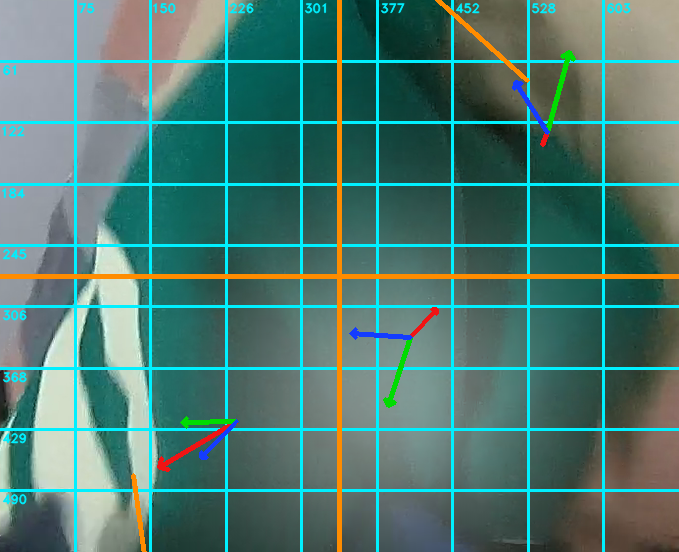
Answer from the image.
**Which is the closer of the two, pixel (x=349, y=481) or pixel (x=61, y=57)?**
pixel (x=349, y=481)

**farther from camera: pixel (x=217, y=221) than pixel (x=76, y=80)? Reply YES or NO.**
NO

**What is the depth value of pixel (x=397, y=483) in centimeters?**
11.8

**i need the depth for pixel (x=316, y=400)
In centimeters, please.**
11.6

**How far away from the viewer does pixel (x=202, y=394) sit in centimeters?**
10.8

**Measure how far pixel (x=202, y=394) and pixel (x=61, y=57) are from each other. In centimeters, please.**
183.6

